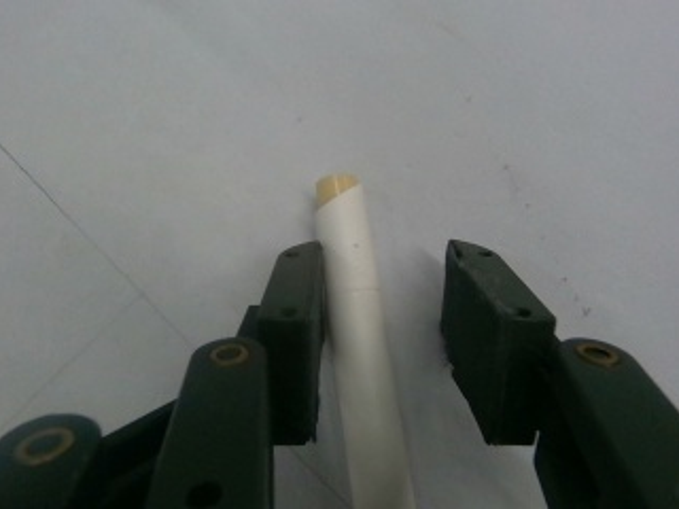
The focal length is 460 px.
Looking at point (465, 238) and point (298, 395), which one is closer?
point (298, 395)

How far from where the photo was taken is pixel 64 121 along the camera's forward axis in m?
0.12

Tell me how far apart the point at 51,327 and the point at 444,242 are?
97 millimetres

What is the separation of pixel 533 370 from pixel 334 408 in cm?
5.0

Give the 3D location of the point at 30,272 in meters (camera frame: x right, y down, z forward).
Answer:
(-0.076, 0.004, 0.114)

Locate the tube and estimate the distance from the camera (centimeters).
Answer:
(361,350), 10.0 centimeters

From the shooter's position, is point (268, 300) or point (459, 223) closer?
point (268, 300)

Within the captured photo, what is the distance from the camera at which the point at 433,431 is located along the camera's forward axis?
0.10 meters

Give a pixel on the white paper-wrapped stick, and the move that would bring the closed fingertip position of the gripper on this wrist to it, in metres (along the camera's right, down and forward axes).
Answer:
(357, 319), offset (-0.006, 0.008, -0.011)

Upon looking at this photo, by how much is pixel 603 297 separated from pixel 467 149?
0.05m

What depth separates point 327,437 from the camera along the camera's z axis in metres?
0.10

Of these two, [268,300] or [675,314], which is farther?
[675,314]

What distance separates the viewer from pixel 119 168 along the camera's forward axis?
4.73 inches

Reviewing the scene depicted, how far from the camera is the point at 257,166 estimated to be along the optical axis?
0.12 m

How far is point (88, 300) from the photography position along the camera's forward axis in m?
0.11

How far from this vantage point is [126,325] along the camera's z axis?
110mm

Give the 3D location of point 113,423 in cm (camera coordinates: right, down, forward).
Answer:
(-5.2, 3.9, 10.5)

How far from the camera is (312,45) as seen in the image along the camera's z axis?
0.13m

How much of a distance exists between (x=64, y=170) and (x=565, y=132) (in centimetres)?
13.3
